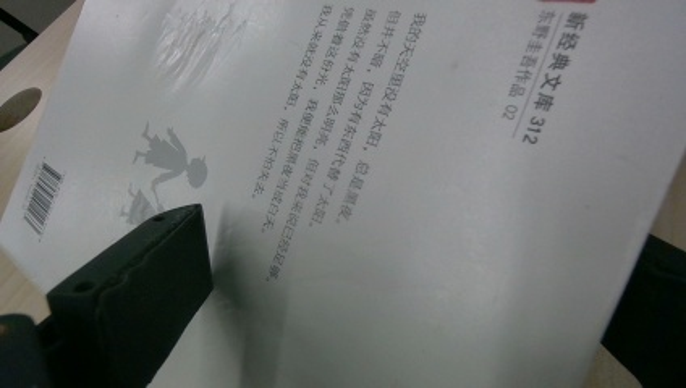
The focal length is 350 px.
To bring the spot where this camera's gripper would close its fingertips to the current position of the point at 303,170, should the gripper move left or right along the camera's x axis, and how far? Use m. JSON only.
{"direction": "left", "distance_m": 0.019}

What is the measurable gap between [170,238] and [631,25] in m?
0.102

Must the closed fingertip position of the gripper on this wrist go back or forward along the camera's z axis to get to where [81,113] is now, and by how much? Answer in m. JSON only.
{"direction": "forward", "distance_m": 0.036}

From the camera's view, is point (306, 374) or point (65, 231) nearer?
point (306, 374)

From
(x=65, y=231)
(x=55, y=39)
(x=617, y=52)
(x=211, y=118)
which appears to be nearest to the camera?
(x=617, y=52)

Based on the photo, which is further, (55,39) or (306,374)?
(55,39)

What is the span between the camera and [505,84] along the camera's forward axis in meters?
0.069

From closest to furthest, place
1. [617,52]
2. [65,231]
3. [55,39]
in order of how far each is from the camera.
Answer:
[617,52] < [65,231] < [55,39]

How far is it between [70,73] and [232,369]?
0.521 feet

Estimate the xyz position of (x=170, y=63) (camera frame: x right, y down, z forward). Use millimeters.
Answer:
(-58, -44, 118)

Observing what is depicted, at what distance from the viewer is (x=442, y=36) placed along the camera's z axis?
0.074 m

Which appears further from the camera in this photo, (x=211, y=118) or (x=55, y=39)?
(x=55, y=39)

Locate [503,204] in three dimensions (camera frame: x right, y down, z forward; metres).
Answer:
(0.032, 0.002, 0.070)

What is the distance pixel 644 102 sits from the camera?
6.6 centimetres

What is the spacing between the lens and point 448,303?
0.238ft

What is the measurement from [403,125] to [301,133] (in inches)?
1.00

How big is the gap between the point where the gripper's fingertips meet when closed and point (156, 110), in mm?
81

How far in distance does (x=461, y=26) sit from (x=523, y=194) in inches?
1.56

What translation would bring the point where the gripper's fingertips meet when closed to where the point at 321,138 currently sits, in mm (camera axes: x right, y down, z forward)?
(-15, -21, -30)

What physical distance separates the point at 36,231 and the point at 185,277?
128 mm

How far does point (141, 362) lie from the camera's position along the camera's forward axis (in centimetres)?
6.3

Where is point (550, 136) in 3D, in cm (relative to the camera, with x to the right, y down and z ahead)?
(4.1, -1.1, 6.9)

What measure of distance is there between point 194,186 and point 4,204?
23.0 centimetres

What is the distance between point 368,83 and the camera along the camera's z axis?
0.262 feet

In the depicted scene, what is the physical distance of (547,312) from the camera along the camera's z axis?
0.210ft

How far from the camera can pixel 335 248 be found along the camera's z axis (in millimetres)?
78

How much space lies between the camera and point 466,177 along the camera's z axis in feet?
0.222
